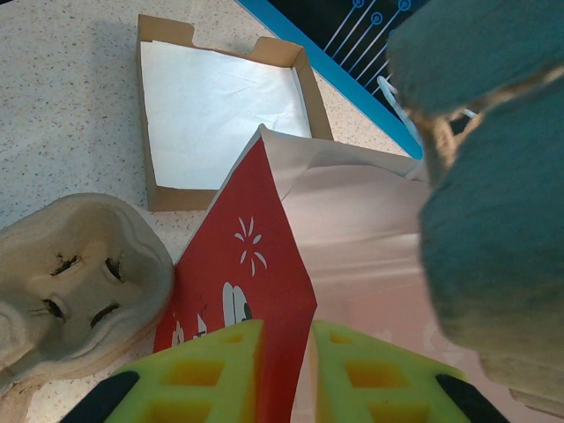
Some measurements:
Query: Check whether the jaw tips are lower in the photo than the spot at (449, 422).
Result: No
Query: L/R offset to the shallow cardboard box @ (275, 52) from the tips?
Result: Left 0.018 m
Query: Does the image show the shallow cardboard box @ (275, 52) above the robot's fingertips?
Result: Yes
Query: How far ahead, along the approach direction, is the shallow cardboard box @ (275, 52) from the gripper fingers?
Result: 0.433 m
